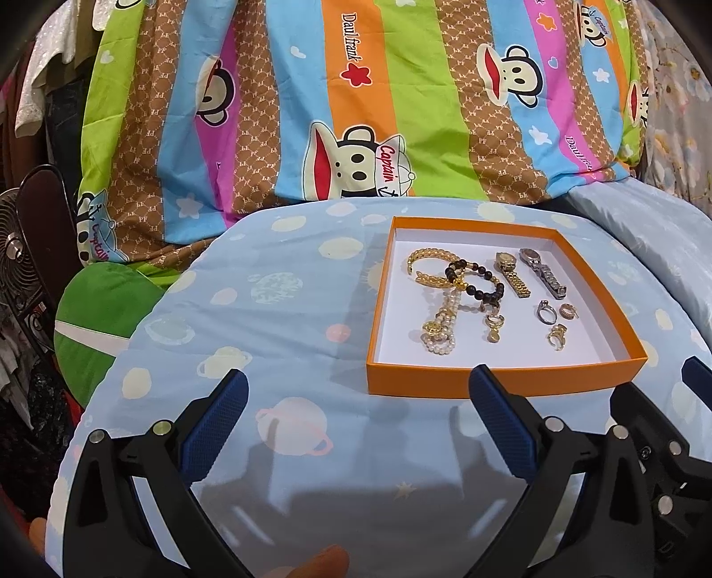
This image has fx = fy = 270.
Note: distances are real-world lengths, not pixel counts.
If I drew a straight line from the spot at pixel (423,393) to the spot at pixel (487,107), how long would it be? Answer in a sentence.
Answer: They're about 24.5 in apart.
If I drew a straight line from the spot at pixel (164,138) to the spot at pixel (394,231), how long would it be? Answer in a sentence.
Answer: They're about 18.5 in apart.
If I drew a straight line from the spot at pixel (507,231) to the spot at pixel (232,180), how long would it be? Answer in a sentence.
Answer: They're about 21.0 in apart.
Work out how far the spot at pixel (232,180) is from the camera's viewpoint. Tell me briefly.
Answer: About 20.5 in from the camera.
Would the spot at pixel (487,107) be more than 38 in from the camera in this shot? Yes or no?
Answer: No.
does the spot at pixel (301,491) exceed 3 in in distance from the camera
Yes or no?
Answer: Yes.
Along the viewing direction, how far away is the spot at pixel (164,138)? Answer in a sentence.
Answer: I'd say 14.6 in.
